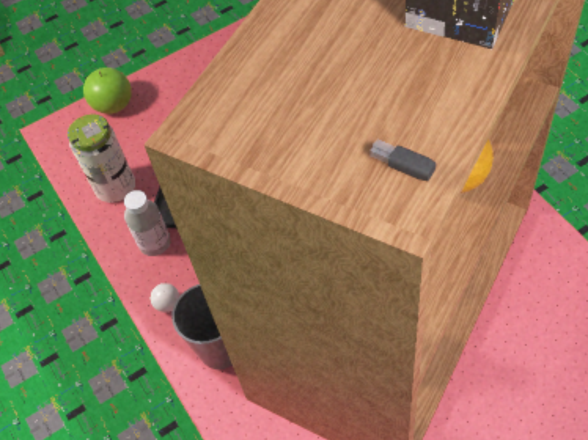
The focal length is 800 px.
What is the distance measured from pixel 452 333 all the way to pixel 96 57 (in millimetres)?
2016

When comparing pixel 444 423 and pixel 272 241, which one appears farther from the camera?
pixel 444 423

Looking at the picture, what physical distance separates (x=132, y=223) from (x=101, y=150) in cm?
11.6

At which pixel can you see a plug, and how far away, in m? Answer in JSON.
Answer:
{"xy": [404, 161], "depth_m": 0.551}

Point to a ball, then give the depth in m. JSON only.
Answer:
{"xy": [164, 297], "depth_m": 1.088}

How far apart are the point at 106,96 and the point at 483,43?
0.799 metres

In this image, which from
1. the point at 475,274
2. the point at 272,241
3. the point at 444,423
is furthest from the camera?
the point at 475,274

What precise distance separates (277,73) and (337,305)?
193 millimetres

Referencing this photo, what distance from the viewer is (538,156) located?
1033 millimetres

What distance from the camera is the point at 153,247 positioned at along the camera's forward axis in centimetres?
115.1

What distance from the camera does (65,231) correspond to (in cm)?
234.1

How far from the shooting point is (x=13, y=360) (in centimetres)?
213.3

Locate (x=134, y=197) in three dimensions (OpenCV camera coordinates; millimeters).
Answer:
(-216, -31, 1093)

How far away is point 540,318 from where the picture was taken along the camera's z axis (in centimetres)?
105.9

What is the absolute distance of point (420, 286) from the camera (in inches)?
21.82

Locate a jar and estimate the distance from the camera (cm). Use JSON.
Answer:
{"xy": [101, 157], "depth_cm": 113.5}

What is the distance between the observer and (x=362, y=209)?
1.793 feet

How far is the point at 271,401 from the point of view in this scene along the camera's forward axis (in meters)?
0.985

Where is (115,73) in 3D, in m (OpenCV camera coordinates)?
(-0.285, -0.236, 1.290)

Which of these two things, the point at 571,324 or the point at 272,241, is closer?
the point at 272,241
